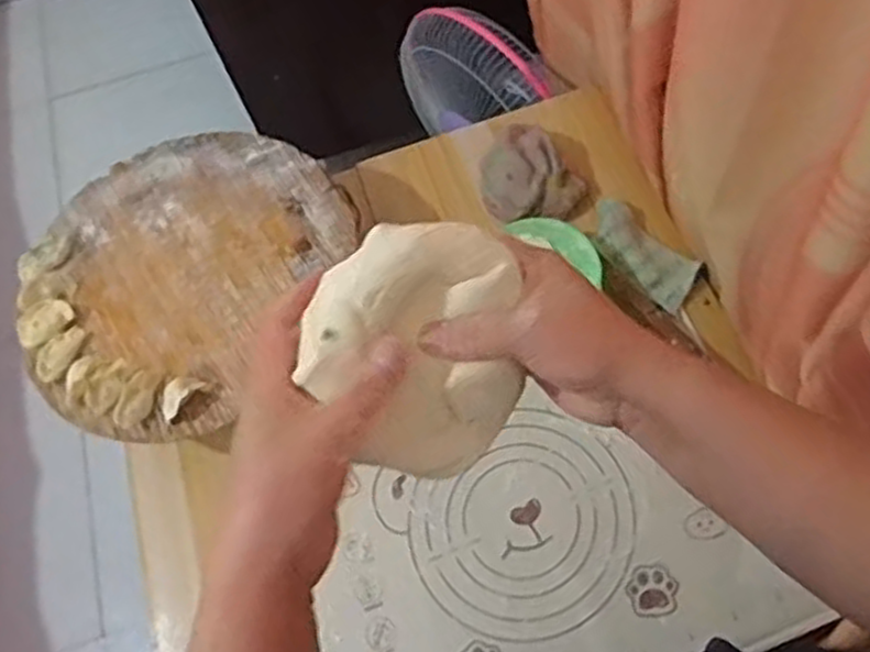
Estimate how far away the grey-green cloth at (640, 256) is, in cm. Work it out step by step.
Edge pixels: (596, 204), (696, 283)
Real span ≈ 15.3 cm
Apparent span = √((696 - 596)² + (283 - 204)²) = 127 px
Focal length ≈ 810 px
Distance = focal length · real span / apparent span = 810 · 15.3 / 127 = 97.6 cm
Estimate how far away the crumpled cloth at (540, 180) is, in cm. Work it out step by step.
Edge pixels: (478, 184), (586, 184)
Real span ≈ 13.8 cm
Apparent span = 586 - 478 = 108 px
Distance = focal length · real span / apparent span = 810 · 13.8 / 108 = 103.5 cm
